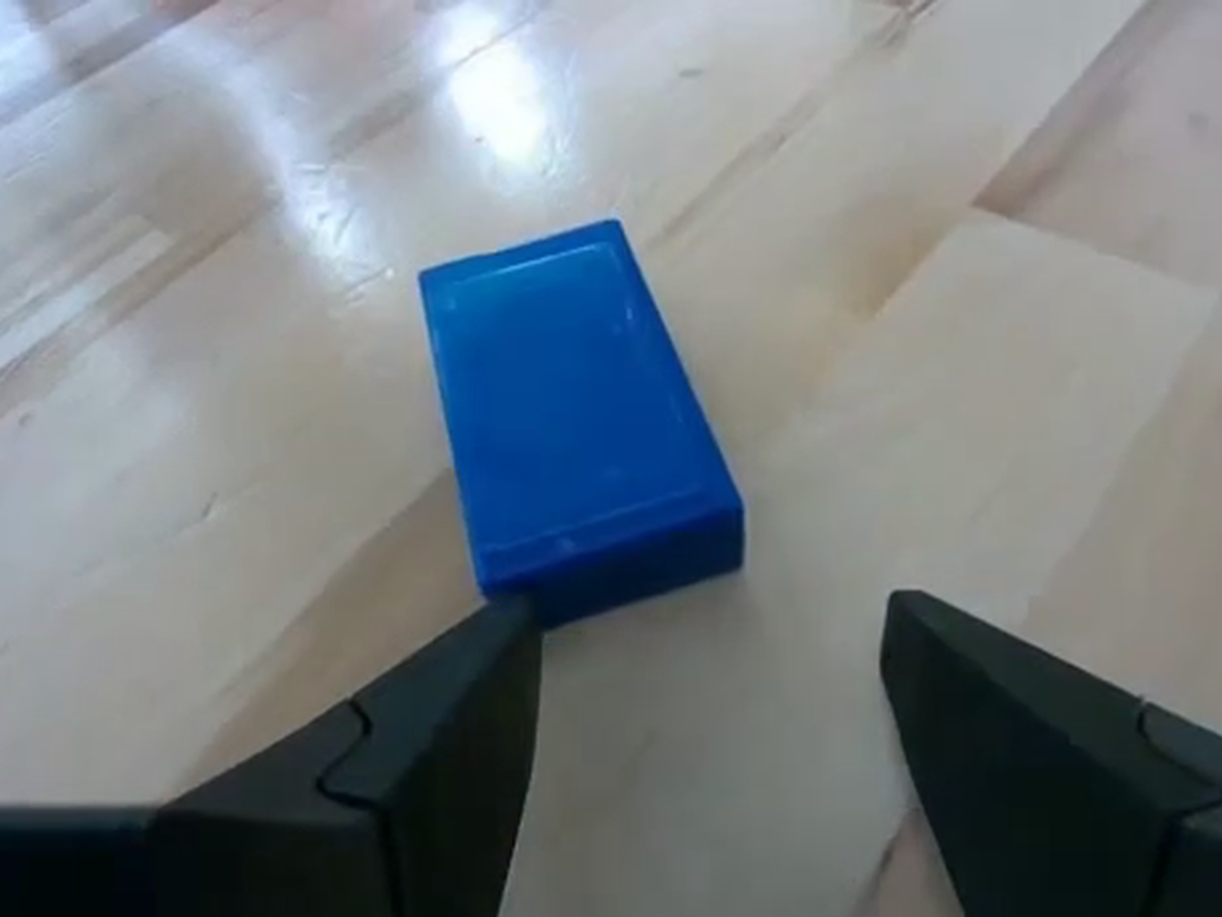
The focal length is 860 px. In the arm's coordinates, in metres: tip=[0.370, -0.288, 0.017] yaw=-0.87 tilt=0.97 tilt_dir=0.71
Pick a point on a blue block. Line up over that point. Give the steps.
Blue block: pixel (572, 400)
Where the gripper would land: (706, 652)
Gap right in the picture ≈ -0.018 m
Gap up in the picture ≈ 0.032 m
Picture right, in the arm's axes = (cos(yaw), sin(yaw)) = (cos(-0.87), sin(-0.87)) = (0.645, -0.764)
Picture up, in the arm's axes = (-sin(yaw), cos(yaw)) = (0.764, 0.645)
Move = gap right * picture right + gap up * picture up = -0.018 * (0.645, -0.764) + 0.032 * (0.764, 0.645) = (0.013, 0.034) m
Target = tip + move = (0.370, -0.288) + (0.013, 0.034) = (0.383, -0.254) m
Distance to move = sqrt(0.013^2 + 0.034^2) = 0.036 m
Lined up before moving (within 0.02 m)? 0.036 >= 0.02, so no
